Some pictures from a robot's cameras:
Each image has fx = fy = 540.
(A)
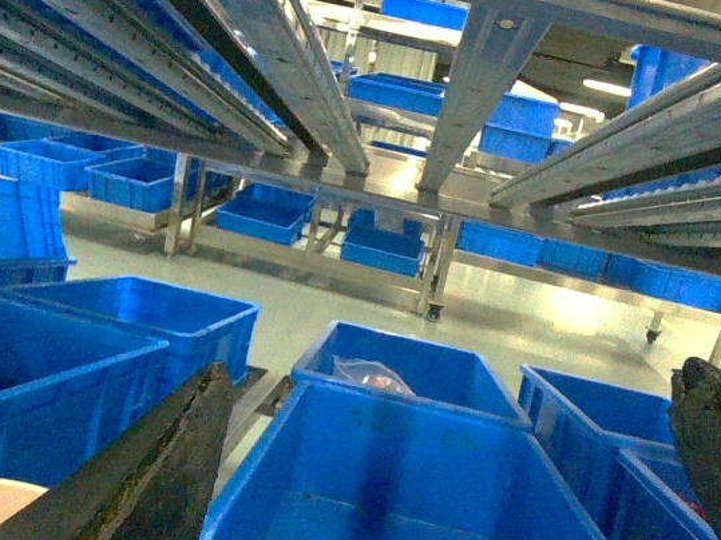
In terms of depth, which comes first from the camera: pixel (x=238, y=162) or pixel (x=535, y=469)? Pixel (x=535, y=469)
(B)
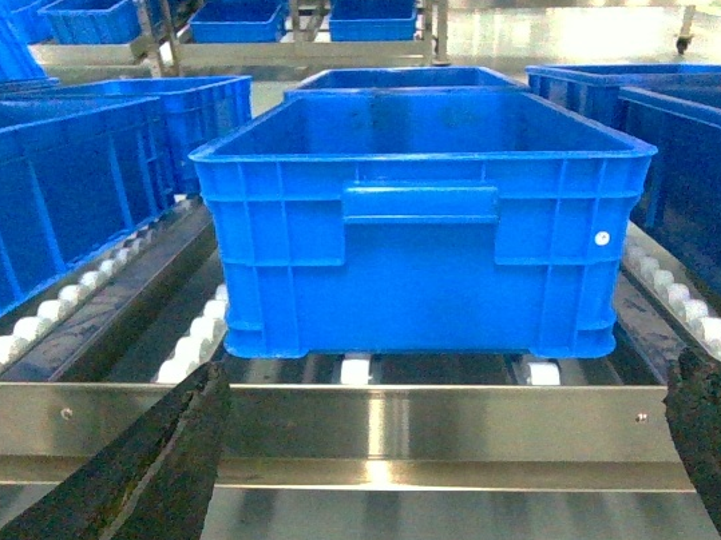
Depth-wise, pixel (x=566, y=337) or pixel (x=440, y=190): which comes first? Pixel (x=440, y=190)
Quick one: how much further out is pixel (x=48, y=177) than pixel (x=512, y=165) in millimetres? 224 millimetres
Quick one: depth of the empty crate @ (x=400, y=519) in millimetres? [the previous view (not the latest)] 724 millimetres
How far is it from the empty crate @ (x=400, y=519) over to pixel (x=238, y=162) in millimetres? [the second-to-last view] 743 millimetres
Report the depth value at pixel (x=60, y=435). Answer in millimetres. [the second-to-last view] 577 millimetres
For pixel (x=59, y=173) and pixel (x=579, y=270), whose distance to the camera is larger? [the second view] Pixel (x=59, y=173)
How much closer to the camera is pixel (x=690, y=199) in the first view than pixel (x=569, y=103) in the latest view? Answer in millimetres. 266 millimetres
